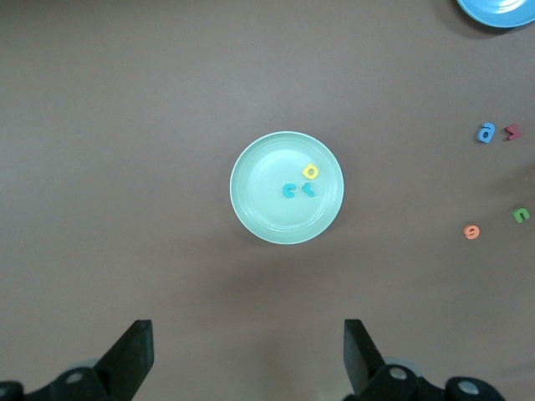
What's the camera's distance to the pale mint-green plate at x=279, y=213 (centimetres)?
approx. 58.6 centimetres

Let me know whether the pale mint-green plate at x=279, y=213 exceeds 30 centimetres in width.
nope

